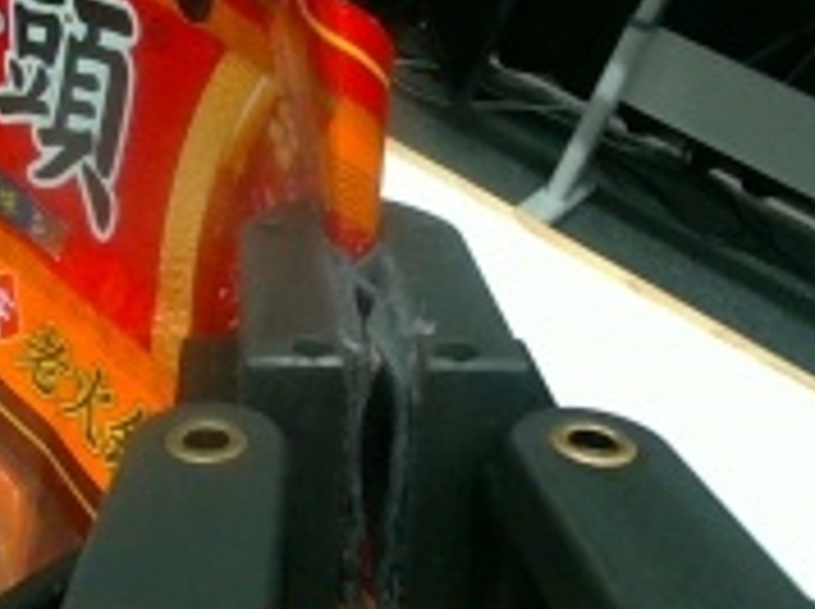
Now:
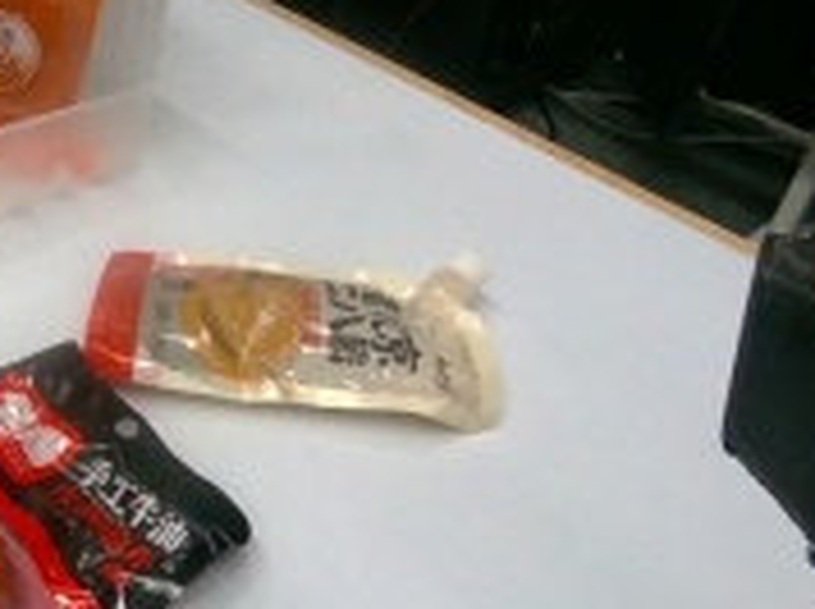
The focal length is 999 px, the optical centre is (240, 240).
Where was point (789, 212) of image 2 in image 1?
[563, 177]
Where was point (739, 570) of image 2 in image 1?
hidden
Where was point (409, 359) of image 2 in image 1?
hidden
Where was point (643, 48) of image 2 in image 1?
[443, 18]
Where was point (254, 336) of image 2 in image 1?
hidden
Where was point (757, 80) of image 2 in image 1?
[543, 53]
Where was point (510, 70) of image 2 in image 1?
hidden
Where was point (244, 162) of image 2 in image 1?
hidden
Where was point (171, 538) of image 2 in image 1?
out of view
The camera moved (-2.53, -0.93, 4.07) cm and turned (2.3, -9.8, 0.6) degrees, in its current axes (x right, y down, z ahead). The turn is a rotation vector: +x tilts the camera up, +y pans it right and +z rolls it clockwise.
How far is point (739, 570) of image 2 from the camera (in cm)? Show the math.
In image 1: hidden, so can't triangulate
Estimated depth ≈ 34.0 cm
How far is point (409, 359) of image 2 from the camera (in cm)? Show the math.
In image 1: hidden, so can't triangulate
Estimated depth ≈ 38.2 cm
